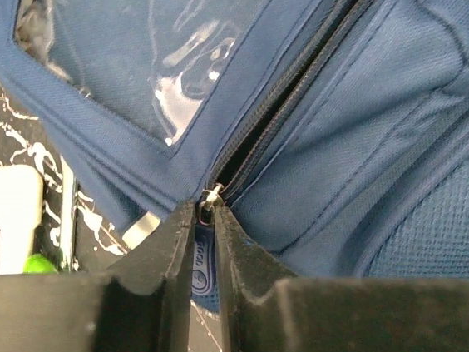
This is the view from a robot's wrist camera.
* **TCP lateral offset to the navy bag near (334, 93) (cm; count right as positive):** 4.2
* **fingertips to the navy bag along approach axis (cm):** 0.8
